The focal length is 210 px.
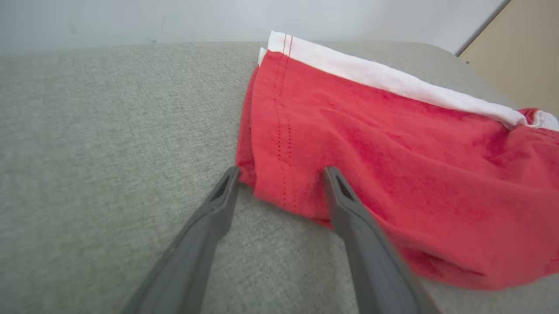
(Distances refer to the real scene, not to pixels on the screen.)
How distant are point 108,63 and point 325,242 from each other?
0.15 metres

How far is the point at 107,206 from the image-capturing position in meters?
0.07

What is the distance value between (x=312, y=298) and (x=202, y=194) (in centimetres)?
5.4

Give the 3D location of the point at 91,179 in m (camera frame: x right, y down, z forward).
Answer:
(-0.067, 0.010, 0.076)

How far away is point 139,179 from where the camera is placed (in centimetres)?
8.0

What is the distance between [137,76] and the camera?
117mm

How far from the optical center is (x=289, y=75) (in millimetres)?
154

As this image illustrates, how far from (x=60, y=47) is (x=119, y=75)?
225 millimetres

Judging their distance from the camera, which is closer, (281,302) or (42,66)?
(281,302)

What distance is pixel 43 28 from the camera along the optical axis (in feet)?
0.71

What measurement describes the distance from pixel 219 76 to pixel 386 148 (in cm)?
10.8

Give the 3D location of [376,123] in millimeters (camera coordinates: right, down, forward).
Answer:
(67, -19, 144)

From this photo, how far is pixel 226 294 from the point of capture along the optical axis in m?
0.07

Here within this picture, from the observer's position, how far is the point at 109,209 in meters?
0.07

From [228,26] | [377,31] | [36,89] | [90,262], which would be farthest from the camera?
[377,31]

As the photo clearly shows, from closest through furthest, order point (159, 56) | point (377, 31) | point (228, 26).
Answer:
1. point (159, 56)
2. point (228, 26)
3. point (377, 31)

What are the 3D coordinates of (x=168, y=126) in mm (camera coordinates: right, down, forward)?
(-51, -11, 99)

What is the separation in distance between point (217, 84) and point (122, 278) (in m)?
0.10

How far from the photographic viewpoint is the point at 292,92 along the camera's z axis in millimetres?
144

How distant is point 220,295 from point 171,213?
3.2 cm

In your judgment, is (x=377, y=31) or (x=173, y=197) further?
(x=377, y=31)

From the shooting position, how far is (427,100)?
6.81 inches

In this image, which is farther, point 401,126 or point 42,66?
point 401,126
